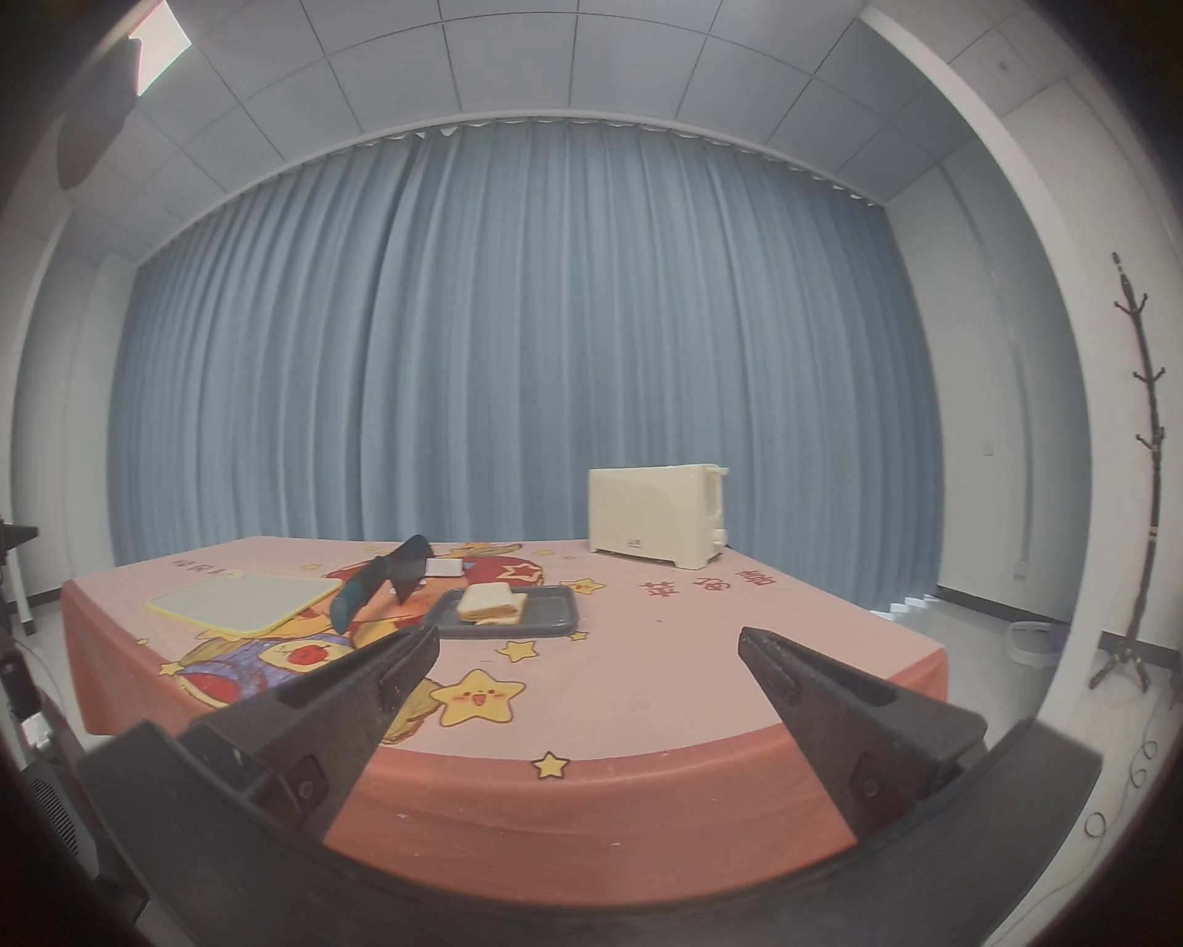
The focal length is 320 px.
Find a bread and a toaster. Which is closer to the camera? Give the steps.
Bread: pixel (488, 602), depth ≈ 29.3 cm
Toaster: pixel (652, 510), depth ≈ 50.3 cm
Depths: 29.3 < 50.3
Answer: bread
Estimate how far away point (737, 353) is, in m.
1.222
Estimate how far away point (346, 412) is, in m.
1.073
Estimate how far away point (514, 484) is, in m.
1.150
